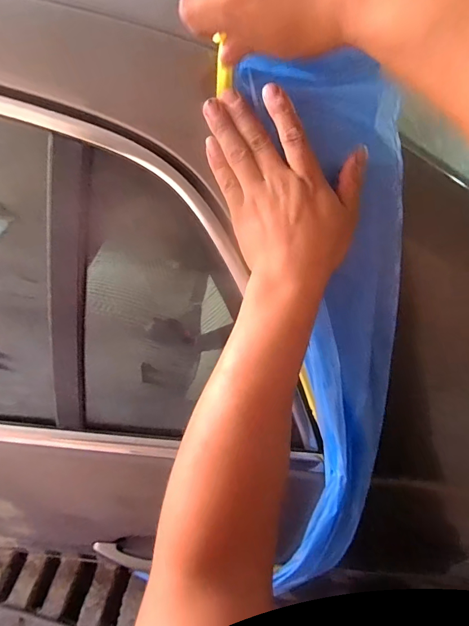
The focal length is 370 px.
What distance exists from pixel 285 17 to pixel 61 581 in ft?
5.17

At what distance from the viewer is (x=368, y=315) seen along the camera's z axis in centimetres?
34.7

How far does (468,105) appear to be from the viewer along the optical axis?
0.612ft

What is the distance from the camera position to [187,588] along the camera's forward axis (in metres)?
0.23

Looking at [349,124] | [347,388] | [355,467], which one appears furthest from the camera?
[355,467]

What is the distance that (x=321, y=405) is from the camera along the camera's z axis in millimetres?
381

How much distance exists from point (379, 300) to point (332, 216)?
103 mm

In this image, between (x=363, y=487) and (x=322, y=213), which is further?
(x=363, y=487)

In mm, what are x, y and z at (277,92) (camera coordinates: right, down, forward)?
(33, -169, 286)

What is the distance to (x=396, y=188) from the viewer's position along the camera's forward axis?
32.1 centimetres

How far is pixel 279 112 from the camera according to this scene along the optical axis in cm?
28.6

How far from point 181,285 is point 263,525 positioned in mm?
1154

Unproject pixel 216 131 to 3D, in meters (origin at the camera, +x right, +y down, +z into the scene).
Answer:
(-0.014, -0.146, 0.301)

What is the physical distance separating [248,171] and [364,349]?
196 mm

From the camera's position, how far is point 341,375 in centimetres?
35.8

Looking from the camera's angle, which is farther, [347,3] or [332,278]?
[332,278]

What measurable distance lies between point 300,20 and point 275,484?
1.008 ft

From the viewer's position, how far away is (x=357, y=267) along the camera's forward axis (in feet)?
1.10

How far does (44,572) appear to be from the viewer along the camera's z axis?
1.27 meters

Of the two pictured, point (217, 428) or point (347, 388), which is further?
point (347, 388)

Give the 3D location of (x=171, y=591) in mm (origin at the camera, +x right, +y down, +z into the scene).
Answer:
(-40, 175, 234)

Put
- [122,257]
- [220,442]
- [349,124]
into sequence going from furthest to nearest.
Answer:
[122,257] → [349,124] → [220,442]

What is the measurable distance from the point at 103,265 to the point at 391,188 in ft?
3.59
